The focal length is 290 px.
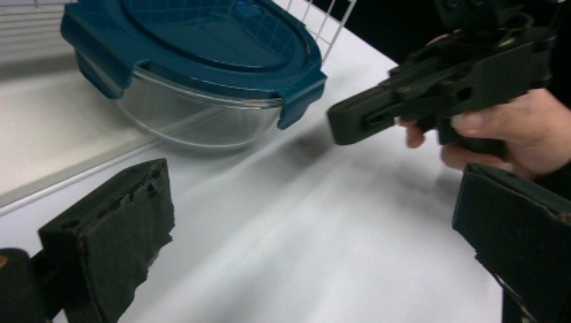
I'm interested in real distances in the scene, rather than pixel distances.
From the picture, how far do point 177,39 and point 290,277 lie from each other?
154 mm

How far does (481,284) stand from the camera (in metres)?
0.23

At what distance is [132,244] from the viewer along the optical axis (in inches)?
2.73

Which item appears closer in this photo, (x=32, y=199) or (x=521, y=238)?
(x=521, y=238)

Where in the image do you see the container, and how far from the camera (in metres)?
[195, 61], 0.158 metres

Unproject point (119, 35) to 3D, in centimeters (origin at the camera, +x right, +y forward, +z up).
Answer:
(-8.5, 14.9, 6.5)

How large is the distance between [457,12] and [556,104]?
91 millimetres

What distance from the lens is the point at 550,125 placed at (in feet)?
0.62

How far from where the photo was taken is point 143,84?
0.15m

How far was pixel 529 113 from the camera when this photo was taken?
7.24 inches

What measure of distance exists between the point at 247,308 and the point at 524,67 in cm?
20.3

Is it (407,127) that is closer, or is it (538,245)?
(538,245)

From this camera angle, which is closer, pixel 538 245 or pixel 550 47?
pixel 538 245

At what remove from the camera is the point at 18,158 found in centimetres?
15.2

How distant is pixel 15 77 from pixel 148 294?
0.529ft

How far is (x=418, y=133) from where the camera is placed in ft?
0.71

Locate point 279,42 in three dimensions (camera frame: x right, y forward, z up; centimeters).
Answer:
(-0.4, 20.6, 8.4)

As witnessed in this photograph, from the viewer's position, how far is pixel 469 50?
0.594ft
